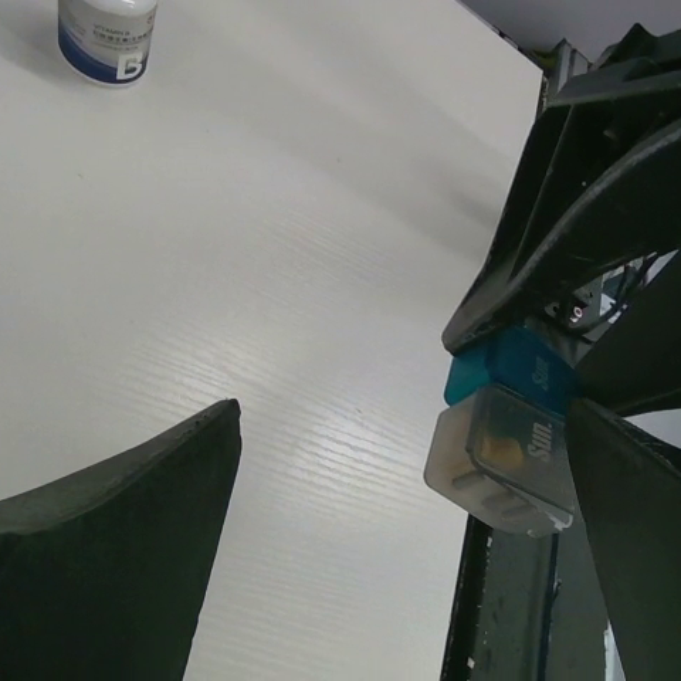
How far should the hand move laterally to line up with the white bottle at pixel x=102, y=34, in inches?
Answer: Roughly 6.9 in left for the white bottle at pixel x=102, y=34.
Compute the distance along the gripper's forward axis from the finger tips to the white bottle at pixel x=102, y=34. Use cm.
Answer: 26.1 cm more.
